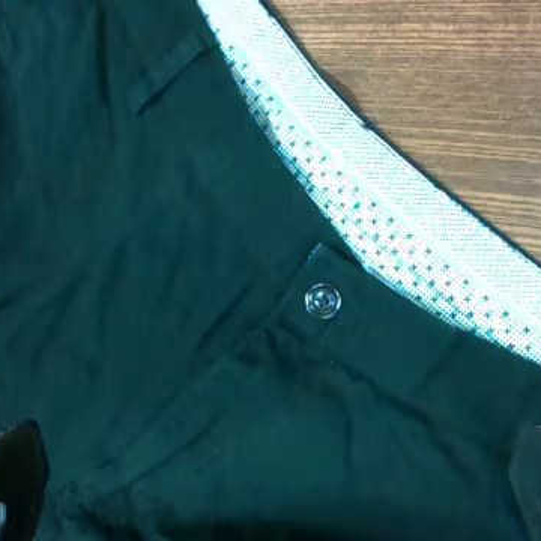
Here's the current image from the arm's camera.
- Relative to my fingertips, how far to the side is the dark fabric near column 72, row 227, in centimetres?
- 11.3 cm left
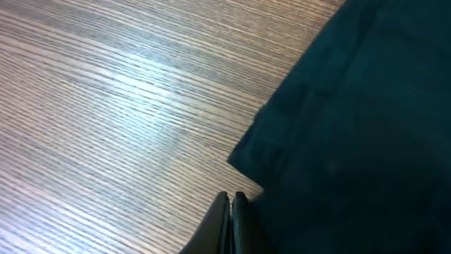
- Relative to my fingertips, how far to the side is the dark fabric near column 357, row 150, in centimetres?
- 6.9 cm right
